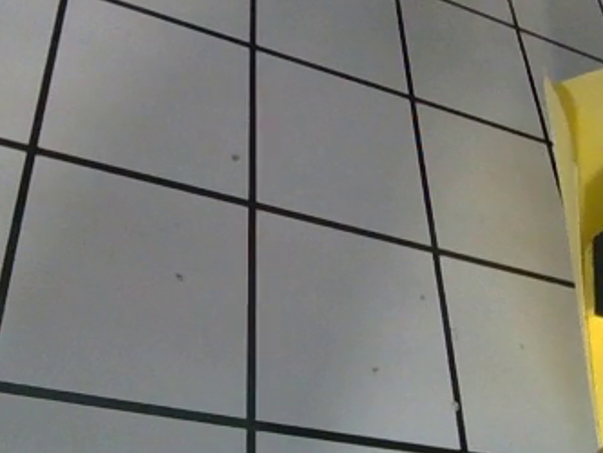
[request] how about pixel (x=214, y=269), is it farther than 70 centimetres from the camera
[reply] no
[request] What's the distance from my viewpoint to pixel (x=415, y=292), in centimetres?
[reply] 34.6 centimetres
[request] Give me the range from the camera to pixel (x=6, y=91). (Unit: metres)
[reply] 0.291 metres
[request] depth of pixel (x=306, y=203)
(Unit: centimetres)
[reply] 34.1 centimetres
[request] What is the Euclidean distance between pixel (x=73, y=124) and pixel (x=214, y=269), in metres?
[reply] 0.087 metres
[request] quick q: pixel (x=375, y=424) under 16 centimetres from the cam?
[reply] no
